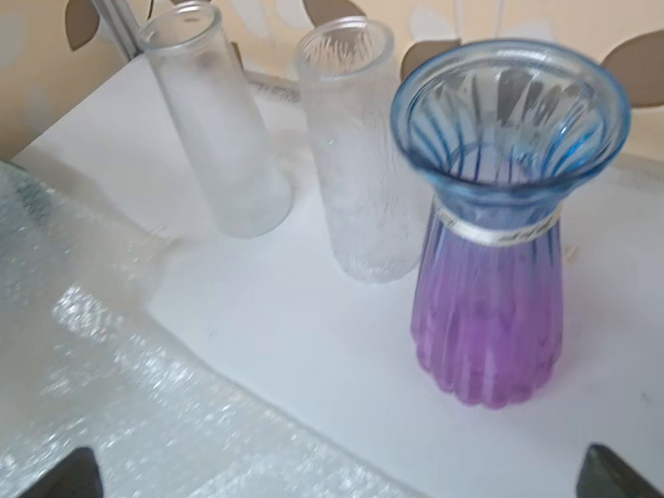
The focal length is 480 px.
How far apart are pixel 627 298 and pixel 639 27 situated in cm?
21.2

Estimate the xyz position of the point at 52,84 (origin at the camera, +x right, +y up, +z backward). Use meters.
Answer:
(-0.431, 0.238, -0.712)

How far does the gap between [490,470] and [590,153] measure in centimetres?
21.7

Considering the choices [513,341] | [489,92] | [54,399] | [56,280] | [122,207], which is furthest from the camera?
[122,207]

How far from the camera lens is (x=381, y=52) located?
28.7cm

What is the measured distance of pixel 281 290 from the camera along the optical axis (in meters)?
0.44

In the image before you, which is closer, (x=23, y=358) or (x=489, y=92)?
(x=489, y=92)

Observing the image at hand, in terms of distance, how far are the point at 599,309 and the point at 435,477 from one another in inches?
6.99

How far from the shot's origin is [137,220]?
53.3 centimetres

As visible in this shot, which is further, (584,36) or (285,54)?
(285,54)

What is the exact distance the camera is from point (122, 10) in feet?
2.38

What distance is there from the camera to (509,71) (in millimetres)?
231

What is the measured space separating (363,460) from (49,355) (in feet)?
0.98

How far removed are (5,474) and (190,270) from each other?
8.09 inches

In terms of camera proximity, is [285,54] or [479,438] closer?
[479,438]

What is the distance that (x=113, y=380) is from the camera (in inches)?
16.37

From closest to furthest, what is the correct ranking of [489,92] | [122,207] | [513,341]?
[489,92] → [513,341] → [122,207]

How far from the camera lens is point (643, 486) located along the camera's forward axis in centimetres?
8.6

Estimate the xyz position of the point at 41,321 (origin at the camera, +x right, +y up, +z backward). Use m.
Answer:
(-0.280, -0.064, -0.462)

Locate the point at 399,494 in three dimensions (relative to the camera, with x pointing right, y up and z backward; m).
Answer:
(0.045, -0.150, -0.331)

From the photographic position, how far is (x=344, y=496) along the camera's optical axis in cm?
33.6

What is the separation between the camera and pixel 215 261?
477 mm

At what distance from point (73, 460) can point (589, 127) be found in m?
0.22
